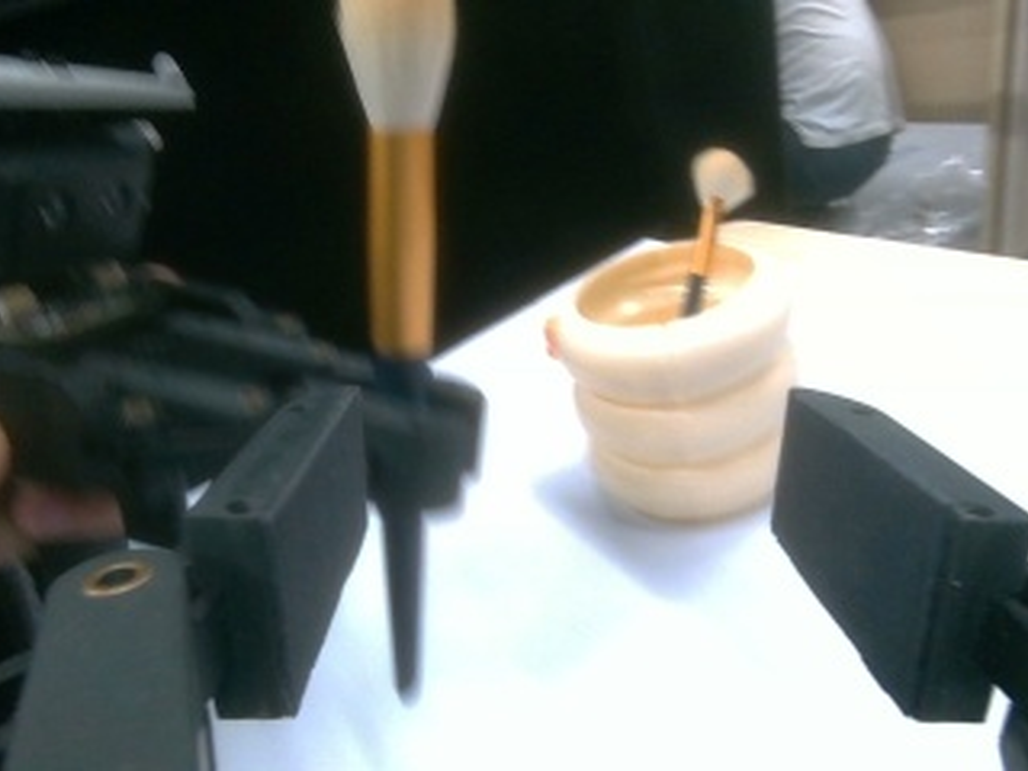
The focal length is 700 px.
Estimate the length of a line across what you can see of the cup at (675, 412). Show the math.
Actual size ~ 13.0 cm
Opposite edges: (662, 247), (685, 522)
Apparent size = sqrt((685 - 662)**2 + (522 - 247)**2) = 276 px
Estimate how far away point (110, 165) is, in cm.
18.0
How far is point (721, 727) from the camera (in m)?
0.234
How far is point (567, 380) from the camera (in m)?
0.445
